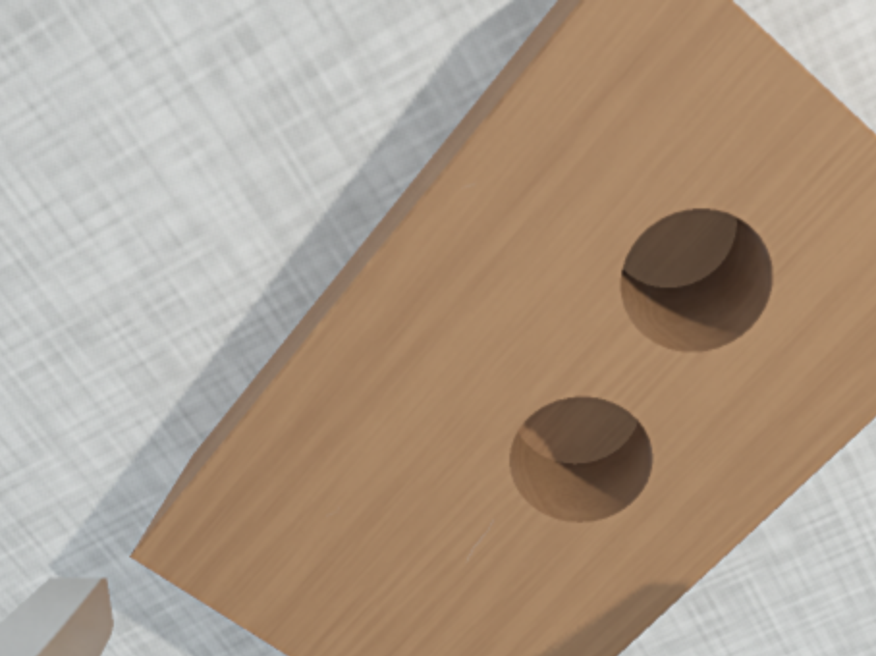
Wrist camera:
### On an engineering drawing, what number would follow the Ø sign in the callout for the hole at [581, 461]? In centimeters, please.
2.5

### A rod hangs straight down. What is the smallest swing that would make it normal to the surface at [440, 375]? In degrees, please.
0

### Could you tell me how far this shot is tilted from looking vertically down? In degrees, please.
22

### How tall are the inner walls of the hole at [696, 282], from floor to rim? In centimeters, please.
3.1

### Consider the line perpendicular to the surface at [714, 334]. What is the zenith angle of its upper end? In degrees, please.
90

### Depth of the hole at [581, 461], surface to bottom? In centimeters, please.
2.1

